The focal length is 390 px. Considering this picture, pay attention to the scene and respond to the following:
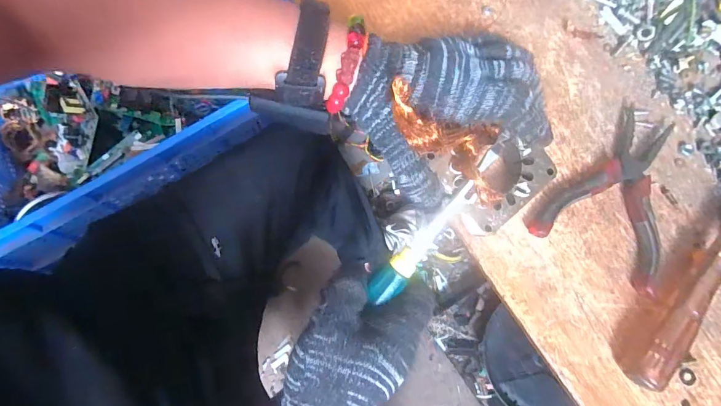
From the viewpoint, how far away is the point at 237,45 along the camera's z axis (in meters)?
0.259

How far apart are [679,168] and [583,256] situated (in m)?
0.118

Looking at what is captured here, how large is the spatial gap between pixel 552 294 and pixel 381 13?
28.5 cm

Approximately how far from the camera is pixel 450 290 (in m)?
1.020

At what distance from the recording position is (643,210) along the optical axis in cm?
31.1

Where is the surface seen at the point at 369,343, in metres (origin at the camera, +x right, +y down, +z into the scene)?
(0.006, 0.091, 0.253)

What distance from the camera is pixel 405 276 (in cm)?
28.8

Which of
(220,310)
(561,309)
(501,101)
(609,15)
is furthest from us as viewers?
(220,310)

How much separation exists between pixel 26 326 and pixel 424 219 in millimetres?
882

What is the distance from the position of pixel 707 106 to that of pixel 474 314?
0.764 metres

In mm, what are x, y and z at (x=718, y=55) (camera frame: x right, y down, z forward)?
(327, -135, 357)

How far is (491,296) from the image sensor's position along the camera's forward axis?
1012 mm

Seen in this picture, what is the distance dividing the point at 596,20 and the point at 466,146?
0.699 feet

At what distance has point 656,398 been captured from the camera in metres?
0.291

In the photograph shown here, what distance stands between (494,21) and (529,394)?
906 millimetres

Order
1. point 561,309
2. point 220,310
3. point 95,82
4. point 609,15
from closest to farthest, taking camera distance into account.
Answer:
1. point 561,309
2. point 609,15
3. point 220,310
4. point 95,82

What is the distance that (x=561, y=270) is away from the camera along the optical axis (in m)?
0.314

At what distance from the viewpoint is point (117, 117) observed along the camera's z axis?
832 millimetres

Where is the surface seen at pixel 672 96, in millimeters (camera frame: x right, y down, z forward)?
(278, -94, 347)

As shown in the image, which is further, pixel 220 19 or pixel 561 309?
pixel 561 309

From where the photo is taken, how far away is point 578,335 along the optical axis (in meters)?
0.301

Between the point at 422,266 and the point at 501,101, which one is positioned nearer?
the point at 501,101
